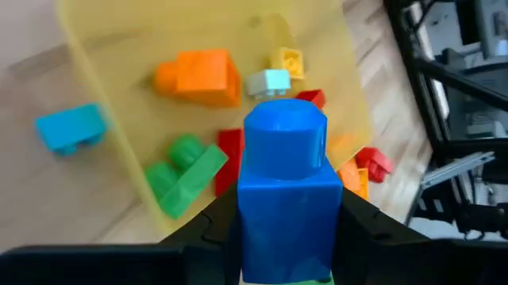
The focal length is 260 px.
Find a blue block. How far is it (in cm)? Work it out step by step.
Pixel: (282, 190)
Opposite edges: (237, 191), (341, 191)
Apparent size = 341 - 237 = 104 px
Actual size ≈ 3.0 cm
Distance = focal length × actual size / apparent size = 260 × 3.0 / 104 = 7.5 cm
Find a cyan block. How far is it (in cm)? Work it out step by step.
Pixel: (71, 126)
Opposite edges: (66, 109), (78, 148)
Apparent size = √((78 - 66)² + (148 - 109)²) = 41 px
Actual size ≈ 2.5 cm
Distance = focal length × actual size / apparent size = 260 × 2.5 / 41 = 15.9 cm
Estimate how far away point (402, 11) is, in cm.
49.0
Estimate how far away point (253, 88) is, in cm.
25.9
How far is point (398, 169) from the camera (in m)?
0.489
